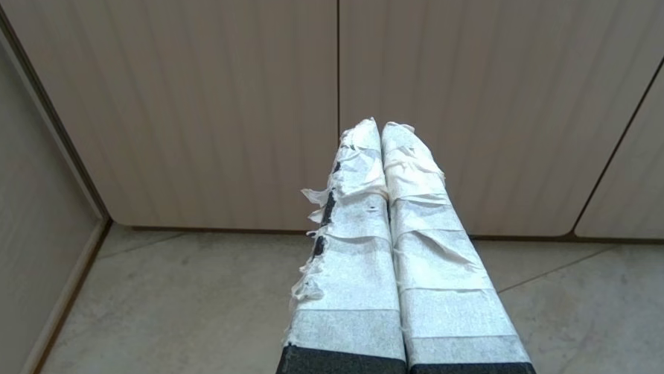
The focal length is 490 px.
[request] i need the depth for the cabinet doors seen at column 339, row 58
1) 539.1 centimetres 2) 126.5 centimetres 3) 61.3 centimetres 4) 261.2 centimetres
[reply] 3
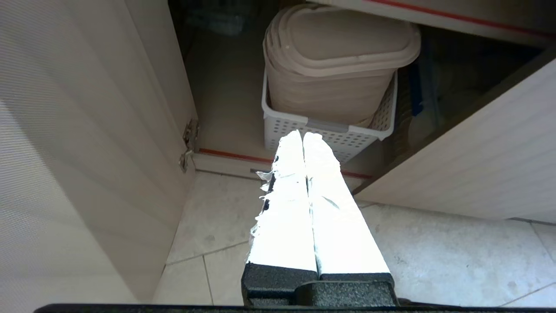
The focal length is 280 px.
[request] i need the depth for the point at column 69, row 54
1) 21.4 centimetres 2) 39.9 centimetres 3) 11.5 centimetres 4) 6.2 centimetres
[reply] 1
